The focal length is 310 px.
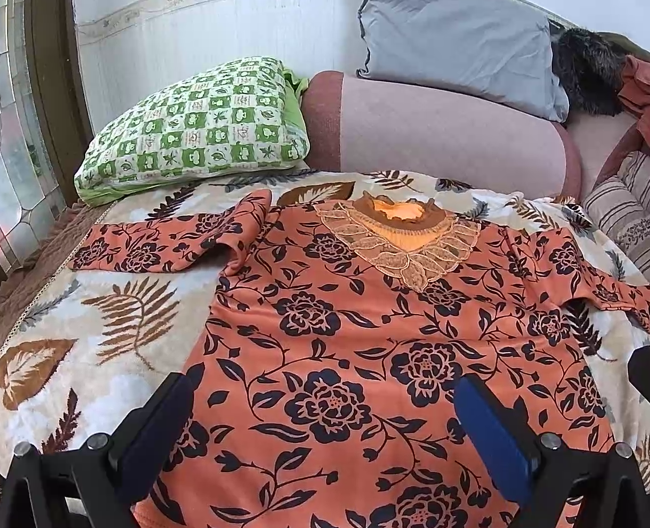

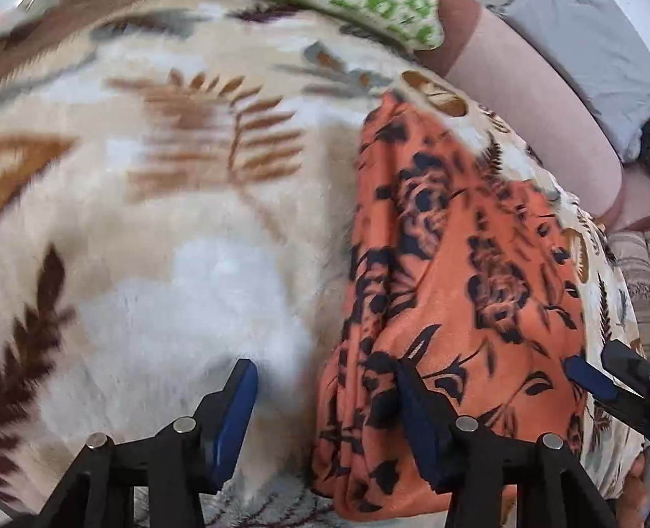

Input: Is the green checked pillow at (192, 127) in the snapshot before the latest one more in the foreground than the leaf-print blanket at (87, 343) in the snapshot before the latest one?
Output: no
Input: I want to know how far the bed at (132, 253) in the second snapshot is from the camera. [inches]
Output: 4.7 inches
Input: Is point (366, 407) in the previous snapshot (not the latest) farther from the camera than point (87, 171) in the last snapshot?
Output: yes
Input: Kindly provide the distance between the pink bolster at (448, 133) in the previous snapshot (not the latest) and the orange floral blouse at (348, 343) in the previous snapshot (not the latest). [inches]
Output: 22.8 inches
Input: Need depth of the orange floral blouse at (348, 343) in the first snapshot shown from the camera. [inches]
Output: 12.1 inches
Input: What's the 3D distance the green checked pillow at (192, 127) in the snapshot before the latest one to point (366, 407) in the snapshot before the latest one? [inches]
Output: 22.0 inches
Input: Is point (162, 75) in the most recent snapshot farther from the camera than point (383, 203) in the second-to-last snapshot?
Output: no
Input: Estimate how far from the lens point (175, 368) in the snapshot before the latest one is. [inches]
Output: 10.8 inches
